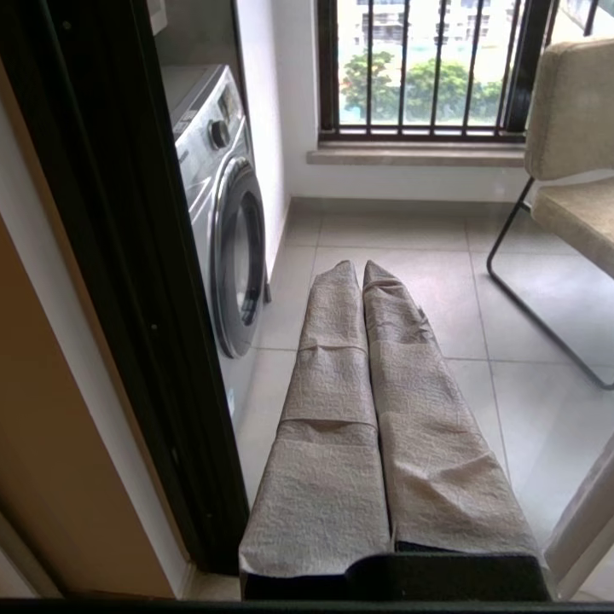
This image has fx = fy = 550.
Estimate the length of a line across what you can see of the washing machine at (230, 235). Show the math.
Actual size: about 80.7 cm
Edge pixels: (198, 66), (255, 359)
Size in pixels = sqrt((255 - 198)^2 + (359 - 66)^2) = 298 px
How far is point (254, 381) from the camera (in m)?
1.622
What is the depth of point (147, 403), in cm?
82.6
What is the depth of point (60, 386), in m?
0.677
